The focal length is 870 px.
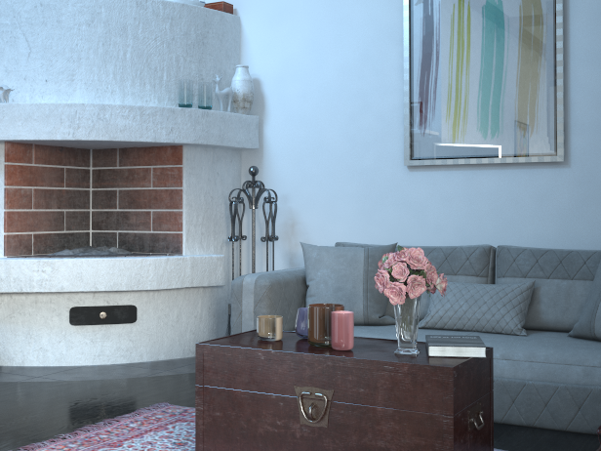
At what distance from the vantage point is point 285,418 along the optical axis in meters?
2.84

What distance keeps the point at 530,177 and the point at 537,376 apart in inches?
62.6

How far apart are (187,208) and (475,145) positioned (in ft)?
6.12

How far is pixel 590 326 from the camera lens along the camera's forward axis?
406 cm

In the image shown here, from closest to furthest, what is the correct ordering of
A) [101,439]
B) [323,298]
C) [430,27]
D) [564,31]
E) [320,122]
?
[101,439] → [323,298] → [564,31] → [430,27] → [320,122]

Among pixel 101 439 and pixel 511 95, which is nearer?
pixel 101 439

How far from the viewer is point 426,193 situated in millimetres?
5397

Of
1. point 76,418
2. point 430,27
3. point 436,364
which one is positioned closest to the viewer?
point 436,364

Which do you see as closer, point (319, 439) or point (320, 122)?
point (319, 439)

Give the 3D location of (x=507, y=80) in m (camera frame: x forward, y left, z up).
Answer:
(5.11, -1.22, 0.86)

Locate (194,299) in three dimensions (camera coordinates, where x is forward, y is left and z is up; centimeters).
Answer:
(565, 69, -48)

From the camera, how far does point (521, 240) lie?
513cm

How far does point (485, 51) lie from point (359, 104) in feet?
2.88

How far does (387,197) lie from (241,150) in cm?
115

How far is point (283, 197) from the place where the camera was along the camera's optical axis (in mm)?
5875

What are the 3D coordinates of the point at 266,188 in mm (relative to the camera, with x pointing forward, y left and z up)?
(5503, 215, 234)

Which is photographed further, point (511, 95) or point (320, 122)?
point (320, 122)

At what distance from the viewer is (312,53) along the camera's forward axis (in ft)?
18.9

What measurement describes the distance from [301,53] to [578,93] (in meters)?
1.82

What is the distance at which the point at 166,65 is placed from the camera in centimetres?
553

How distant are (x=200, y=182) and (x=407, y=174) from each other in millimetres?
1351

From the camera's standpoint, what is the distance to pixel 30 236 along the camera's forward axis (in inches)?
214

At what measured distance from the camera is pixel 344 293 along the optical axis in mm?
4582
